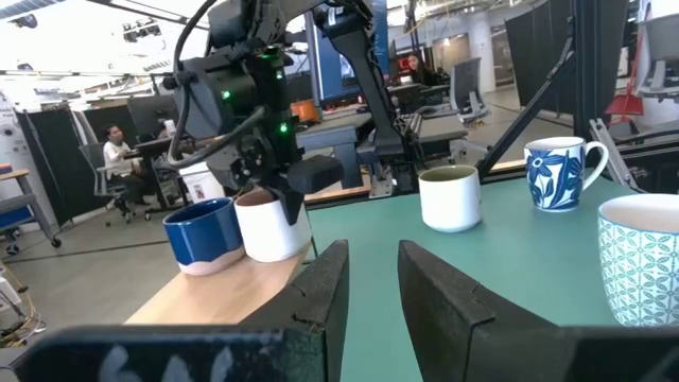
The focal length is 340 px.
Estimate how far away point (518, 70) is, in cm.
434.4
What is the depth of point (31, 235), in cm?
448.0
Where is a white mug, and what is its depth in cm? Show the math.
Pixel: (449, 184)
Endpoints: (421, 200), (480, 197)
Size in pixels = sqrt((480 - 421)**2 + (200 - 197)**2) = 59 px
Physical size ~ 9.4 cm
Depth = focal length * physical size / size in pixels = 340 * 9.4 / 59 = 54.2 cm
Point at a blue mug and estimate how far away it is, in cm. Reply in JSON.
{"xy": [555, 154], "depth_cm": 51.1}
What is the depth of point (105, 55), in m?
4.954
